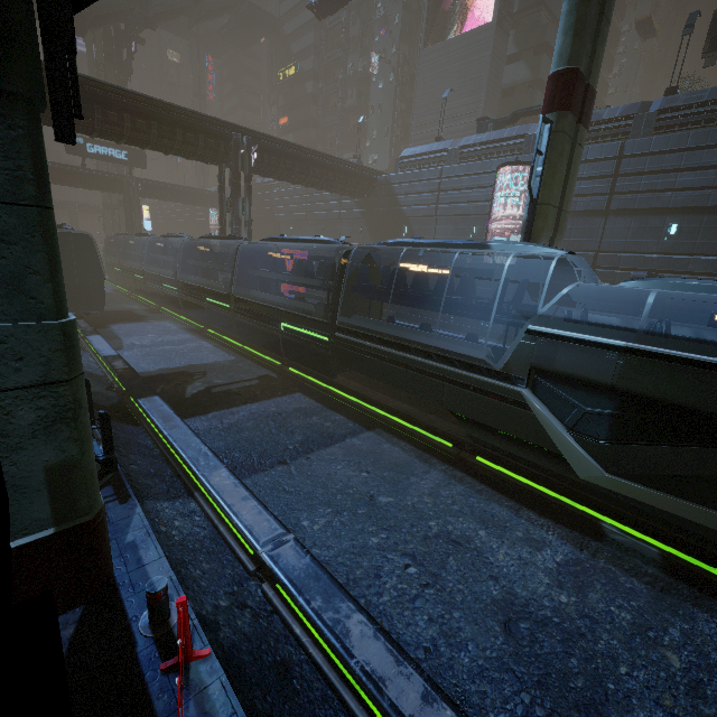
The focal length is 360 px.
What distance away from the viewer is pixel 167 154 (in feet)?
76.0

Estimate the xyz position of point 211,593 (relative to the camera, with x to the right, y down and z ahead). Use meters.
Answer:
(-2.31, 3.68, 5.62)

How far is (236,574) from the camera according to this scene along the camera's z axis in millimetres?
6336

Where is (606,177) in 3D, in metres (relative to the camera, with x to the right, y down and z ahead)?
(14.44, -10.53, 20.86)

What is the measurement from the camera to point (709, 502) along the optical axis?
6.42m

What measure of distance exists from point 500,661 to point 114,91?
2780cm

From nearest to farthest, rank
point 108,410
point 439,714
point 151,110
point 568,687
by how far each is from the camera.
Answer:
point 439,714
point 568,687
point 108,410
point 151,110

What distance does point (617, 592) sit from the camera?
6.69 metres

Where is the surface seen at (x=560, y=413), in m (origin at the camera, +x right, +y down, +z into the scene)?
(4.42, 1.21, 7.84)

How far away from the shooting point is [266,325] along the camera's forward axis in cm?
1650

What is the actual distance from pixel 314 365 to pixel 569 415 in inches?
367

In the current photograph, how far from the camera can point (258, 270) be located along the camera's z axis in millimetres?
16812

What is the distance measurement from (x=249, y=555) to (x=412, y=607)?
9.99ft

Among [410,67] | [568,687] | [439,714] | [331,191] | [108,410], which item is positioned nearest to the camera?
[439,714]

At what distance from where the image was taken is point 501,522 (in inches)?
326

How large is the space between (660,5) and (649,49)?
6.35 meters

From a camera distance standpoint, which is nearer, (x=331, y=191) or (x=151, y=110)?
(x=151, y=110)

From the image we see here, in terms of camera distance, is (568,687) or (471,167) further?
(471,167)

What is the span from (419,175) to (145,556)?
103 ft

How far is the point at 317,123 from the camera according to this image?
53281 mm

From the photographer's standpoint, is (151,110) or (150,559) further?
(151,110)

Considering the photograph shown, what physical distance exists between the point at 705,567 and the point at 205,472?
10513 millimetres

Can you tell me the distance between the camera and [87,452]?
430 centimetres
